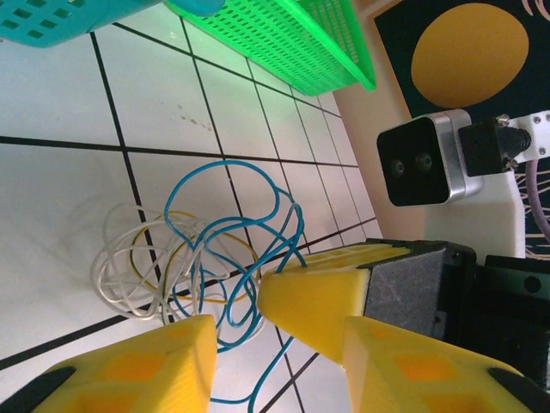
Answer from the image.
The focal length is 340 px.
Does the green basket @ [290, 47] lie closer than 77 centimetres to the tips of the claw? (yes/no)
=> yes
Does the light blue basket @ [40, 23] lie closer than 10 centimetres to the tips of the claw? (yes/no)
=> no
